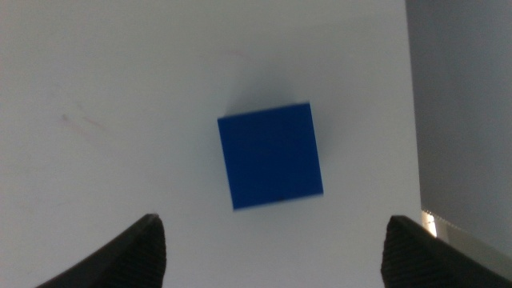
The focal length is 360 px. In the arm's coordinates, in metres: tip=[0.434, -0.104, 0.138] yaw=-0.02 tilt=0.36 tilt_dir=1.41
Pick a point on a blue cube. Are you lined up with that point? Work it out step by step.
Blue cube: pixel (270, 154)
Spot straight below the gripper: (259, 206)
Offset right in the picture: about 0.005 m
Offset up in the picture: about 0.028 m
Picture right, in the arm's axes = (cos(yaw), sin(yaw)) = (cos(-0.02), sin(-0.02)) = (1.000, -0.020)
Picture up, in the arm's axes = (-sin(yaw), cos(yaw)) = (0.020, 1.000)
Move = offset right * picture right + offset up * picture up = 0.005 * (1.000, -0.020) + 0.028 * (0.020, 1.000) = (0.006, 0.028) m
Target = tip + move = (0.434, -0.104) + (0.006, 0.028) = (0.440, -0.076) m
Distance to move = sqrt(0.006^2 + 0.028^2) = 0.029 m
Lined up (within 0.02 m)? 0.029 >= 0.02, so no
